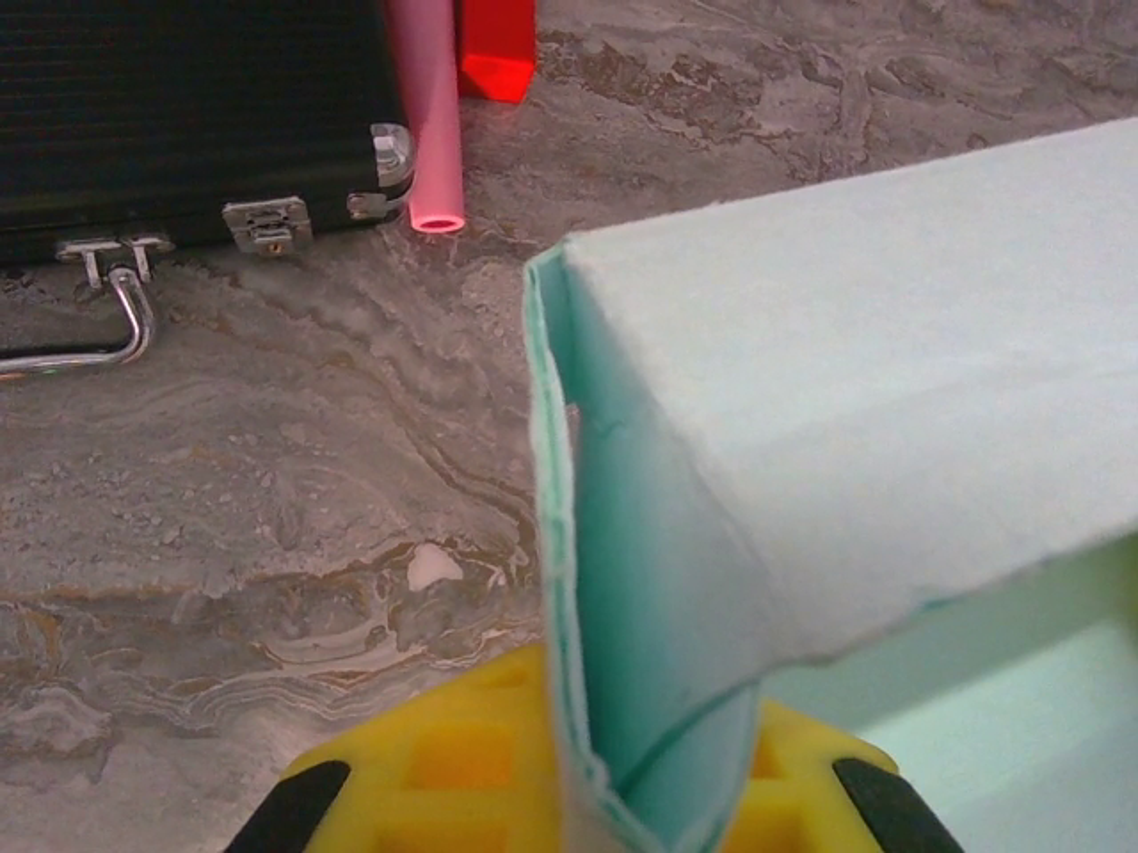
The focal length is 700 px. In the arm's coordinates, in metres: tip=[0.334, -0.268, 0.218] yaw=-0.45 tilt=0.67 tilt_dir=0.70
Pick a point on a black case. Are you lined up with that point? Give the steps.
Black case: pixel (152, 114)
Going straight down, the gripper lands at: (436, 591)
Gap right in the picture ~ -0.098 m
Gap up in the picture ~ 0.149 m
Picture right, in the arm's axes = (cos(yaw), sin(yaw)) = (cos(-0.45), sin(-0.45)) = (0.900, -0.435)
Picture up, in the arm's axes = (-sin(yaw), cos(yaw)) = (0.435, 0.900)
Move = gap right * picture right + gap up * picture up = -0.098 * (0.900, -0.435) + 0.149 * (0.435, 0.900) = (-0.023, 0.177) m
New position = tip + move = (0.334, -0.268) + (-0.023, 0.177) = (0.311, -0.091) m
Length of the move = sqrt((-0.023)**2 + 0.177**2) = 0.178 m
Lined up (within 0.02 m)? 0.178 >= 0.02, so no
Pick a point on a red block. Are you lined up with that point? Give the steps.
Red block: pixel (495, 27)
Going straight down, the gripper lands at: (436, 591)
Gap right in the picture ~ 0.012 m
Gap up in the picture ~ 0.227 m
Picture right, in the arm's axes = (cos(yaw), sin(yaw)) = (cos(-0.45), sin(-0.45)) = (0.900, -0.435)
Picture up, in the arm's axes = (-sin(yaw), cos(yaw)) = (0.435, 0.900)
Move = gap right * picture right + gap up * picture up = 0.012 * (0.900, -0.435) + 0.227 * (0.435, 0.900) = (0.110, 0.199) m
New position = tip + move = (0.334, -0.268) + (0.110, 0.199) = (0.444, -0.069) m
Length of the move = sqrt(0.110**2 + 0.199**2) = 0.227 m
Lined up (within 0.02 m)? 0.227 >= 0.02, so no
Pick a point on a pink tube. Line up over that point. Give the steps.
Pink tube: pixel (420, 31)
Going straight down, the gripper lands at: (436, 591)
Gap right in the picture ~ -0.017 m
Gap up in the picture ~ 0.219 m
Picture right, in the arm's axes = (cos(yaw), sin(yaw)) = (cos(-0.45), sin(-0.45)) = (0.900, -0.435)
Picture up, in the arm's axes = (-sin(yaw), cos(yaw)) = (0.435, 0.900)
Move = gap right * picture right + gap up * picture up = -0.017 * (0.900, -0.435) + 0.219 * (0.435, 0.900) = (0.080, 0.204) m
New position = tip + move = (0.334, -0.268) + (0.080, 0.204) = (0.414, -0.064) m
Length of the move = sqrt(0.080**2 + 0.204**2) = 0.219 m
Lined up before moving (within 0.02 m)? 0.219 >= 0.02, so no
